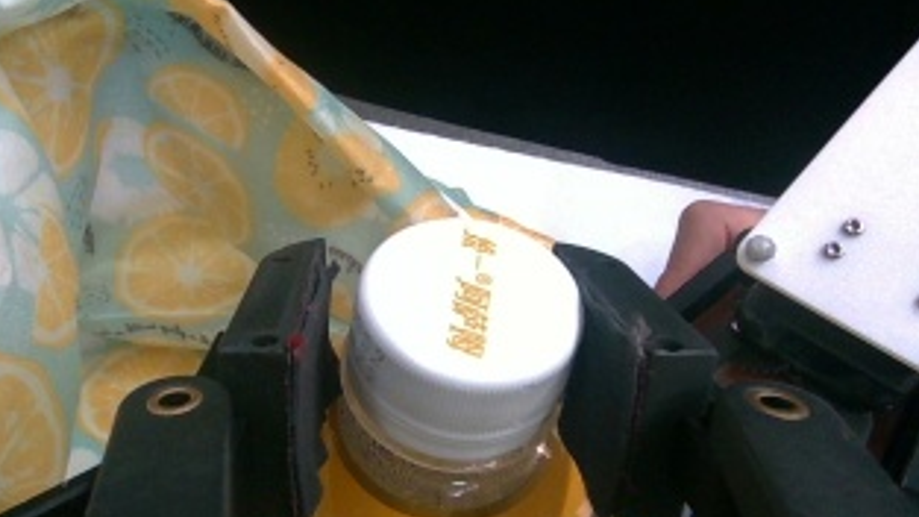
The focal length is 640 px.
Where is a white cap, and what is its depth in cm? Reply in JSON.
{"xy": [468, 327], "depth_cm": 8.6}
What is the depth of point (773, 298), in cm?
19.1
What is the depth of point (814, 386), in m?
0.189
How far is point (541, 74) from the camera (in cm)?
118.9
